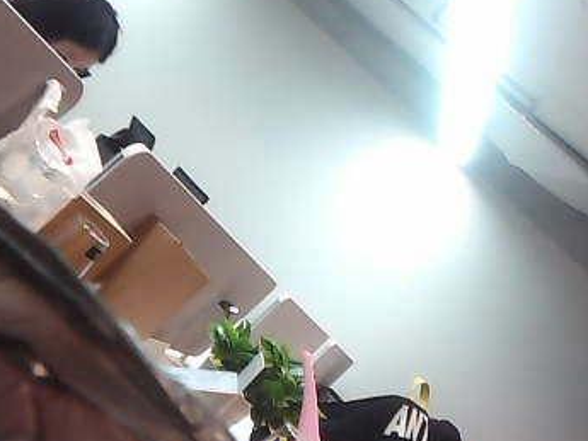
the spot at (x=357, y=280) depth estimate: 15.5 feet
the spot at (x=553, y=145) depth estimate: 13.5 feet
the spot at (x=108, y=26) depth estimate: 6.4 feet
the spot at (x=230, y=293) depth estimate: 6.7 feet
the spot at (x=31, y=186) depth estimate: 3.1 feet
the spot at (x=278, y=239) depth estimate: 15.9 feet
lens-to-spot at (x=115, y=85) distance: 16.9 feet
